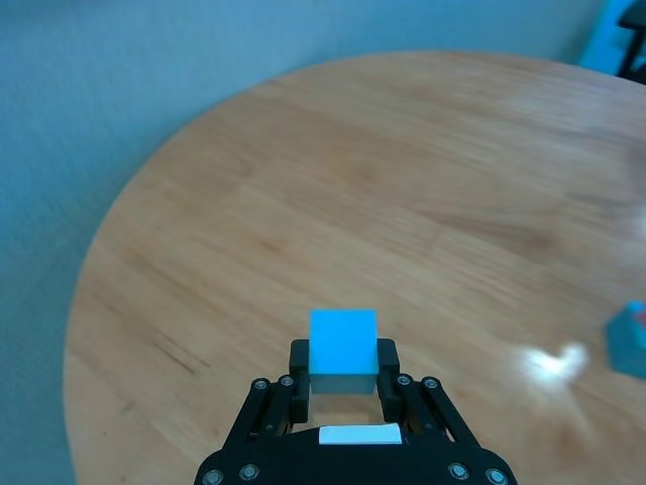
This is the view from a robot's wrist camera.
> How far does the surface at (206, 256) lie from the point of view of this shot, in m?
0.29 metres
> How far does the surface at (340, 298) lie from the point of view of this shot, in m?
0.27 metres
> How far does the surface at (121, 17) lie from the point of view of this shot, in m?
0.33 metres
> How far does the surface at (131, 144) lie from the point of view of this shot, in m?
0.40 metres
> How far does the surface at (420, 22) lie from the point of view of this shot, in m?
0.58 metres
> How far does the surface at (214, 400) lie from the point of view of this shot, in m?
0.23 metres
